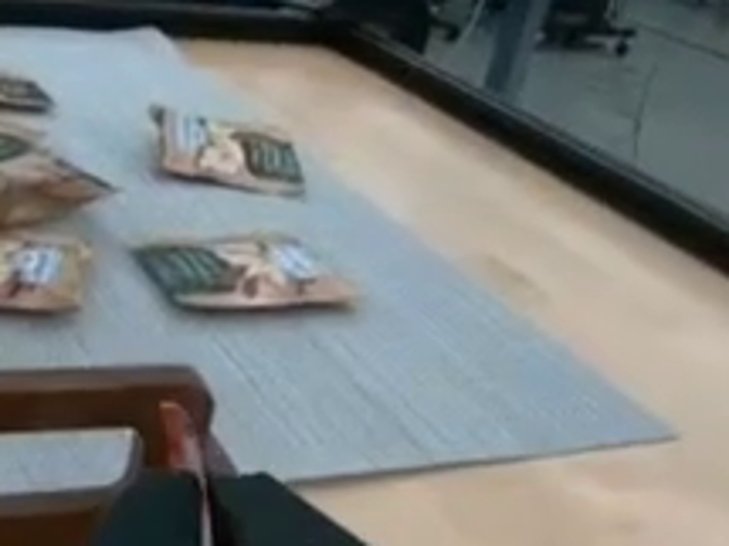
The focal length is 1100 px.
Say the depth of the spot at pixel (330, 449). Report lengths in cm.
The depth is 34.2 cm.
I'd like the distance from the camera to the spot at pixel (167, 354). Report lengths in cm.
Its depth is about 36.9 cm.
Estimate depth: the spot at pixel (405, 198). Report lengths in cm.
That's 57.3 cm.
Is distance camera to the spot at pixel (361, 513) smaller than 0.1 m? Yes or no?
No
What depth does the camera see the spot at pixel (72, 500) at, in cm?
That's 24.8 cm.
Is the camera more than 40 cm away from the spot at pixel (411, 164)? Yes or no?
Yes
